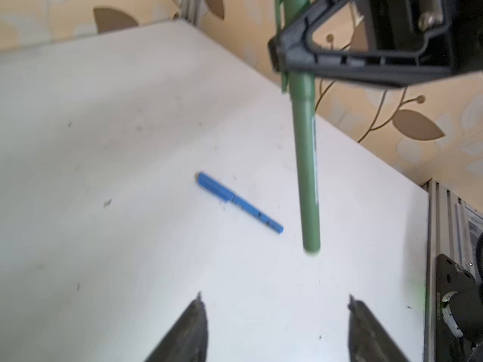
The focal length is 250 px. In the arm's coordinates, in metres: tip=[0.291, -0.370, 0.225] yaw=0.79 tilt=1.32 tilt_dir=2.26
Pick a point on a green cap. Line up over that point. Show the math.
Green cap: at (291, 3)
Where the gripper would land: below the picture
Offset right in the picture ≈ -0.019 m
Offset up in the picture ≈ 0.098 m
Picture right, in the arm's axes = (cos(yaw), sin(yaw)) = (cos(0.79), sin(0.79)) = (0.704, 0.710)
Picture up, in the arm's axes = (-sin(yaw), cos(yaw)) = (-0.710, 0.704)
Move = offset right × picture right + offset up × picture up = -0.019 × (0.704, 0.710) + 0.098 × (-0.710, 0.704) = (-0.083, 0.056) m
New position = tip + move = (0.291, -0.370) + (-0.083, 0.056) = (0.208, -0.314) m
Distance to move = √((-0.083)² + 0.056²) = 0.100 m
Lined up before moving (within 0.02 m)? 0.100 ≥ 0.02, so no
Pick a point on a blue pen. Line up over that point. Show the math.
Blue pen: at (240, 202)
Where the gripper would land: below the picture
Offset right in the picture ≈ 0.013 m
Offset up in the picture ≈ 0.199 m
Picture right, in the arm's axes = (cos(yaw), sin(yaw)) = (cos(0.79), sin(0.79)) = (0.704, 0.710)
Picture up, in the arm's axes = (-sin(yaw), cos(yaw)) = (-0.710, 0.704)
Move = offset right × picture right + offset up × picture up = 0.013 × (0.704, 0.710) + 0.199 × (-0.710, 0.704) = (-0.132, 0.149) m
New position = tip + move = (0.291, -0.370) + (-0.132, 0.149) = (0.159, -0.221) m
Distance to move = √((-0.132)² + 0.149²) = 0.199 m
Lined up before moving (within 0.02 m)? 0.199 ≥ 0.02, so no
